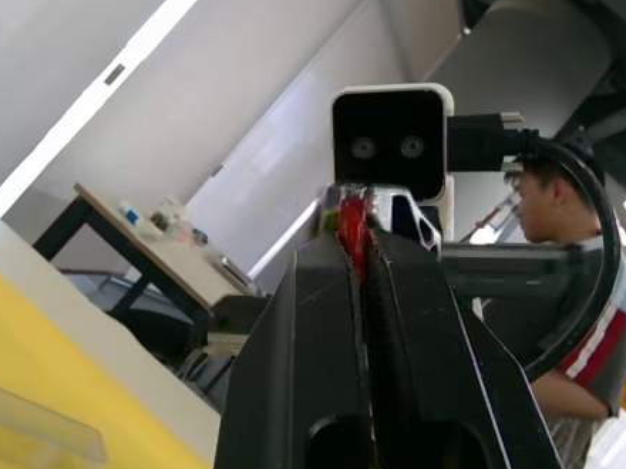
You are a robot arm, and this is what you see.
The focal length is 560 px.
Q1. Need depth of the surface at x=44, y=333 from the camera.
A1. 55.3 centimetres

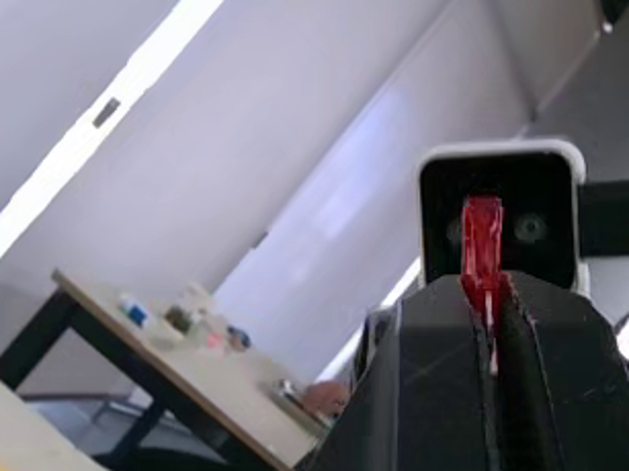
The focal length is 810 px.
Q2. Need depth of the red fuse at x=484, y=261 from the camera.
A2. 9.9 centimetres

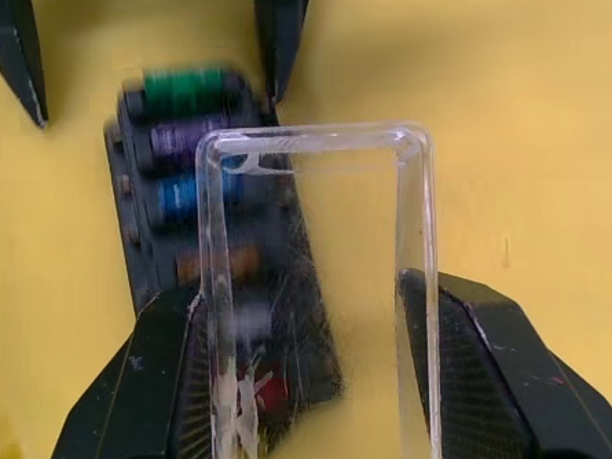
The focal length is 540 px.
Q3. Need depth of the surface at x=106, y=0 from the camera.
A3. 18.1 centimetres

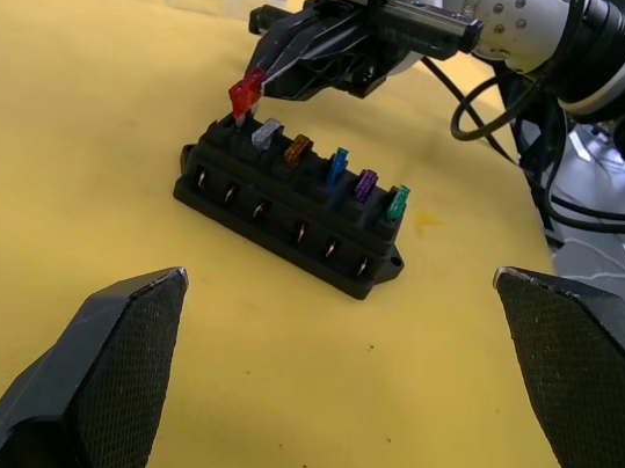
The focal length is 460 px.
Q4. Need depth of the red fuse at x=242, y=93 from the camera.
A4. 17.6 centimetres

